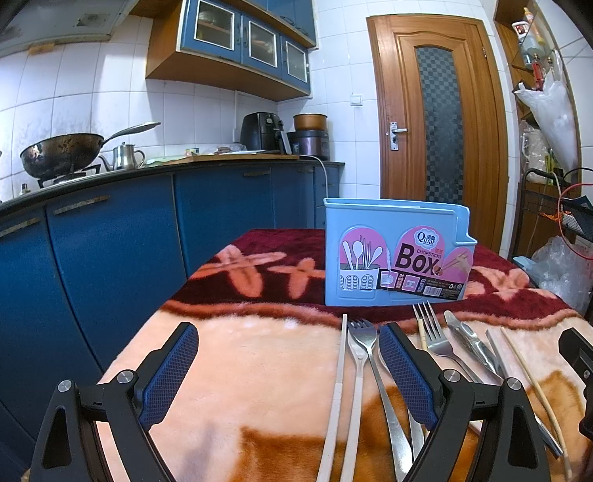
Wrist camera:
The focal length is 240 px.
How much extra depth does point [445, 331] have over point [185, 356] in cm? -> About 10.7 centimetres.
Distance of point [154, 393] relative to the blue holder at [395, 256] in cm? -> About 24.2 centimetres.
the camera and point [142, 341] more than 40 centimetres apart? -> Nope.
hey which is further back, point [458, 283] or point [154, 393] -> Point [458, 283].
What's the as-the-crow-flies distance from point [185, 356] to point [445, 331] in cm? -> About 22.8 centimetres.
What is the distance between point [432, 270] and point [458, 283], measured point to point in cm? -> About 4.9 centimetres.
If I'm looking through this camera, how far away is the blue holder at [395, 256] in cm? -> About 24.4 centimetres.
